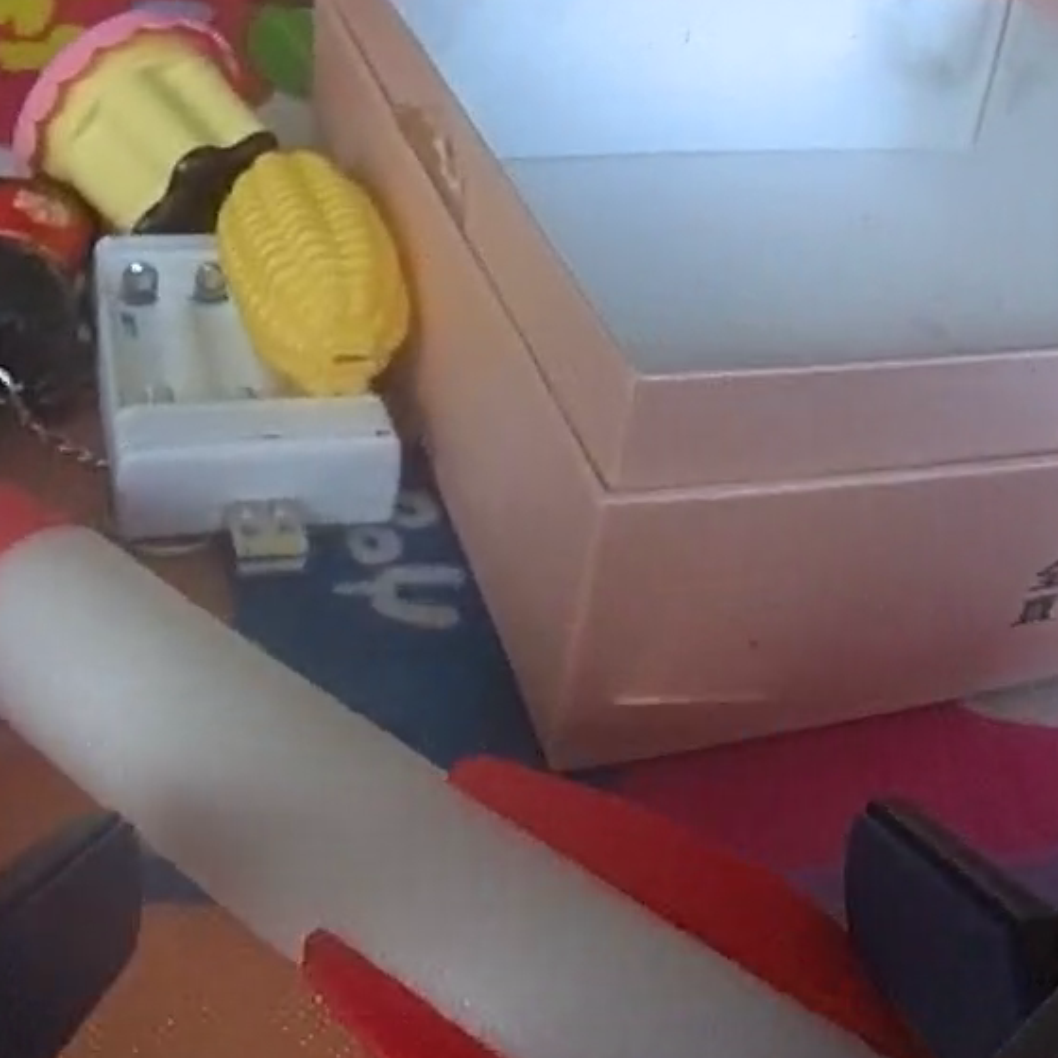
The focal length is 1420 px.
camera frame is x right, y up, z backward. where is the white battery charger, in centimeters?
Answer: (-4.5, 1.7, -24.8)
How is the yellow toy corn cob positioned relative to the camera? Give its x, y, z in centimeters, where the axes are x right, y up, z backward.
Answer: (-2.6, 3.5, -23.5)
